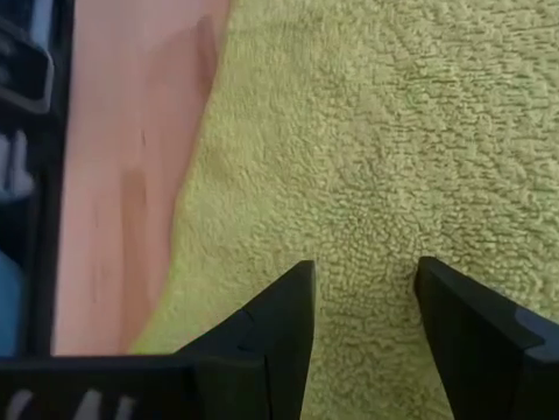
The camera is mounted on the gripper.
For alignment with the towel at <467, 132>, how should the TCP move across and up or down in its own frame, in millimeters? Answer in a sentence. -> It's 30 millimetres to the right and 38 millimetres up.
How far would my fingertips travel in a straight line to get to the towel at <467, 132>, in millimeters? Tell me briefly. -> 51 millimetres away.
